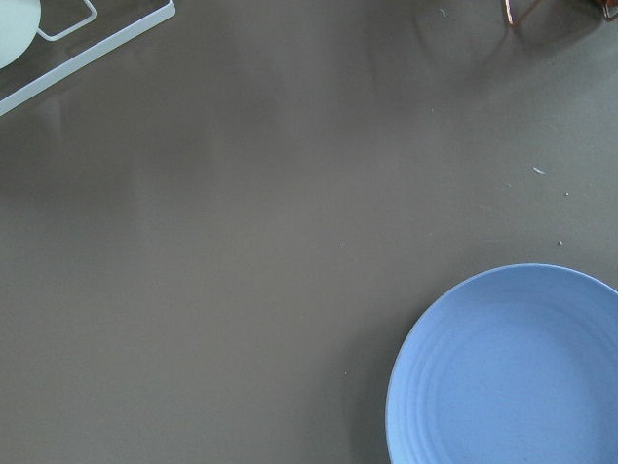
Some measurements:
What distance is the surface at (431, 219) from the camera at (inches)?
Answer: It's roughly 14.5 in from the lens.
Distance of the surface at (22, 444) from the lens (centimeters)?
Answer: 33.1 cm, roughly.
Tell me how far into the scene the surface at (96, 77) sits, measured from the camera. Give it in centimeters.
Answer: About 36.7 cm.
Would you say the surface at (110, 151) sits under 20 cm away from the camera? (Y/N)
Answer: N
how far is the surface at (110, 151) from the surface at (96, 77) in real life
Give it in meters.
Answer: 0.063 m or so.
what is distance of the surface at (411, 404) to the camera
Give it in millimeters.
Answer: It's 341 mm away.
